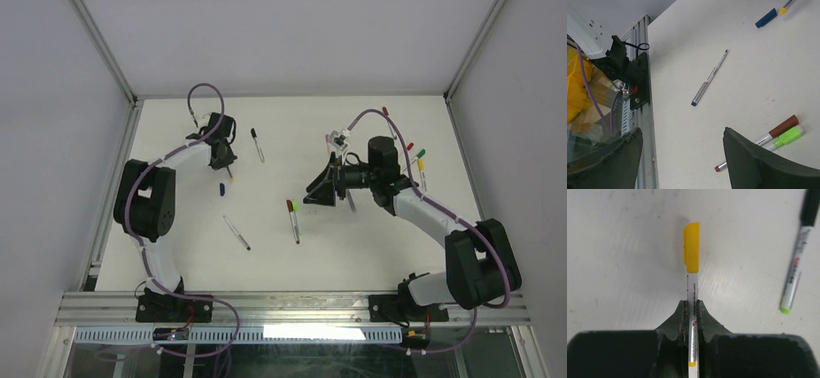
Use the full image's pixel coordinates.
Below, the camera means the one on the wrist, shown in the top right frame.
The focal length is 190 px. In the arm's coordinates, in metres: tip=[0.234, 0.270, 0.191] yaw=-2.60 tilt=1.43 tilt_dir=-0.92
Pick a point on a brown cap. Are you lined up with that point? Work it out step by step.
Brown cap: pixel (784, 126)
Going straight down, the gripper lands at: (757, 168)
Error right in the image ≈ 0.050 m
Error up in the image ≈ 0.048 m
Image right, in the arm's axes = (cos(yaw), sin(yaw)) = (cos(-2.60), sin(-2.60)) = (-0.857, -0.516)
Image up, in the arm's axes = (-sin(yaw), cos(yaw)) = (0.516, -0.857)
Move = error right * image right + error up * image up = 0.050 * (-0.857, -0.516) + 0.048 * (0.516, -0.857) = (-0.018, -0.067) m
Goal = tip + move = (0.234, 0.270) + (-0.018, -0.067) = (0.216, 0.203) m
Length of the move = sqrt((-0.018)^2 + (-0.067)^2) = 0.069 m
Lined up (within 0.02 m)? 0.069 >= 0.02, so no
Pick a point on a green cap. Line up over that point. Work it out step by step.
Green cap: pixel (789, 136)
Going straight down, the gripper lands at: (757, 168)
Error right in the image ≈ 0.053 m
Error up in the image ≈ 0.034 m
Image right, in the arm's axes = (cos(yaw), sin(yaw)) = (cos(-2.60), sin(-2.60)) = (-0.857, -0.516)
Image up, in the arm's axes = (-sin(yaw), cos(yaw)) = (0.516, -0.857)
Move = error right * image right + error up * image up = 0.053 * (-0.857, -0.516) + 0.034 * (0.516, -0.857) = (-0.028, -0.056) m
Goal = tip + move = (0.234, 0.270) + (-0.028, -0.056) = (0.206, 0.214) m
Length of the move = sqrt((-0.028)^2 + (-0.056)^2) = 0.063 m
Lined up already (within 0.02 m)? 0.063 >= 0.02, so no
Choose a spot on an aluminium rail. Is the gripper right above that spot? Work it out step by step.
Aluminium rail: pixel (648, 141)
Going straight down, the gripper lands at: (757, 168)
Error right in the image ≈ -0.236 m
Error up in the image ≈ 0.092 m
Image right, in the arm's axes = (cos(yaw), sin(yaw)) = (cos(-2.60), sin(-2.60)) = (-0.857, -0.516)
Image up, in the arm's axes = (-sin(yaw), cos(yaw)) = (0.516, -0.857)
Move = error right * image right + error up * image up = -0.236 * (-0.857, -0.516) + 0.092 * (0.516, -0.857) = (0.250, 0.043) m
Goal = tip + move = (0.234, 0.270) + (0.250, 0.043) = (0.484, 0.313) m
Length of the move = sqrt(0.250^2 + 0.043^2) = 0.254 m
Lined up (within 0.02 m)? 0.254 >= 0.02, so no
